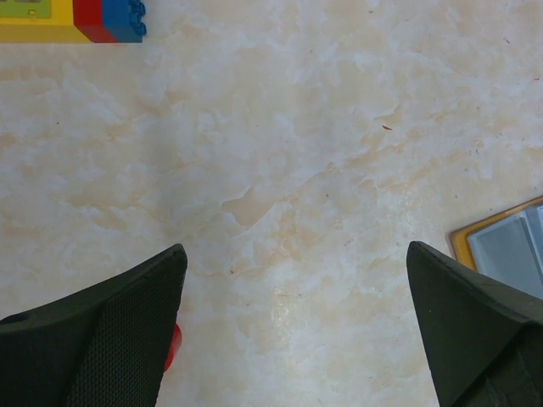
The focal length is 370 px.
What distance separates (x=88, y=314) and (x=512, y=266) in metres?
0.342

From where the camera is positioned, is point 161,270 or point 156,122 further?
point 156,122

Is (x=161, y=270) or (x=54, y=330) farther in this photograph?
(x=161, y=270)

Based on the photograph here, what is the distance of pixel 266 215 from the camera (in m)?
0.314

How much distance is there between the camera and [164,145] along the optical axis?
0.311 m

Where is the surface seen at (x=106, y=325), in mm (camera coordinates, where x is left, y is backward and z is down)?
(39, -89, 29)

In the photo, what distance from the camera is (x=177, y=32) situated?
0.310m

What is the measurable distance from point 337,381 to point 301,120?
23.1 cm

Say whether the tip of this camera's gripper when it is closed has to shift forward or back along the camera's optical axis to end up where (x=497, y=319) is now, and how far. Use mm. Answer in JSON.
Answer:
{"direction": "back", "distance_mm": 72}

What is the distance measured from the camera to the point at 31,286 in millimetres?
311

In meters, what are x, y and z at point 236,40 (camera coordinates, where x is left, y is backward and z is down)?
(0.029, -0.311, -0.138)

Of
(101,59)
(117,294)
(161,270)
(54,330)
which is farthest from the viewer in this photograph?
(101,59)

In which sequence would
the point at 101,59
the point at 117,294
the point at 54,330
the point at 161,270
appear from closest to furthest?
the point at 54,330
the point at 117,294
the point at 161,270
the point at 101,59

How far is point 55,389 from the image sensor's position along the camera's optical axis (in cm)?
7.1

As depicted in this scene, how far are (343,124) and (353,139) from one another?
0.052ft

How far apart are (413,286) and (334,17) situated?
0.857ft

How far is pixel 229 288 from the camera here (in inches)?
12.40

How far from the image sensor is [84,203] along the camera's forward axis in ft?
1.020

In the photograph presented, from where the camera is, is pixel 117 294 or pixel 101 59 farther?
pixel 101 59

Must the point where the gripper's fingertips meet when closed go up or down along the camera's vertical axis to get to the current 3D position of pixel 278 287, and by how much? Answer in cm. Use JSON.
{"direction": "down", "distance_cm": 5.3}

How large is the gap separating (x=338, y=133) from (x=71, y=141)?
22.1 cm

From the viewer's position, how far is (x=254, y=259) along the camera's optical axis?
0.315 meters

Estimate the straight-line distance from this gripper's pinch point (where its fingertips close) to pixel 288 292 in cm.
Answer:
17.7

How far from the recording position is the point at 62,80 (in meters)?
0.308

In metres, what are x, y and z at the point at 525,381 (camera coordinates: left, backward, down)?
(-0.050, -0.068, 0.035)

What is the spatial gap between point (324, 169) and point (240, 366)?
0.185m

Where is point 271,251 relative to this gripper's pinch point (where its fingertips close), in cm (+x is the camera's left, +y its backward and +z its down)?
(1.0, -16.6, 2.2)
